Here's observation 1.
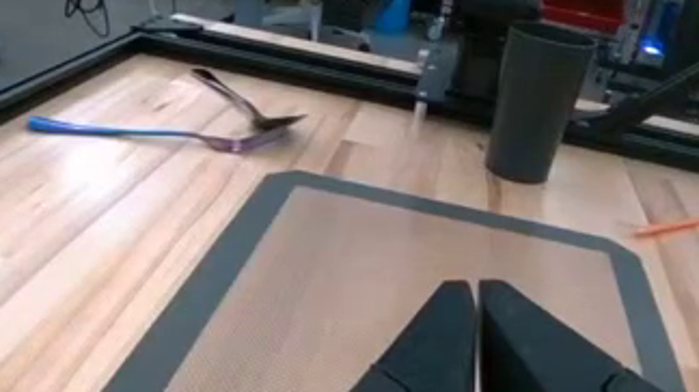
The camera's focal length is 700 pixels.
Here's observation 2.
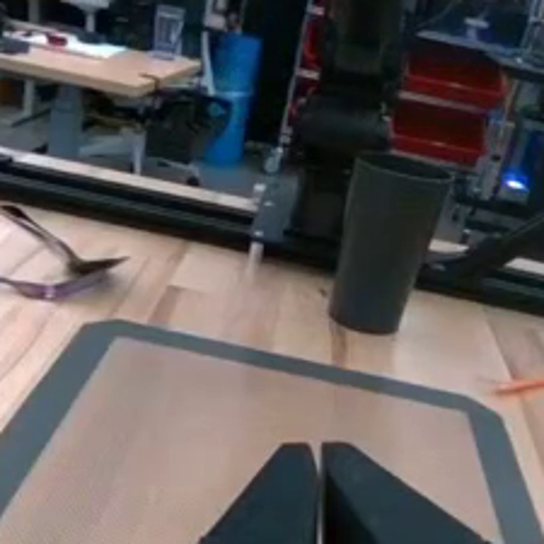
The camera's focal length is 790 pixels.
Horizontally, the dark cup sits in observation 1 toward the right.
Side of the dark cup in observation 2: right.
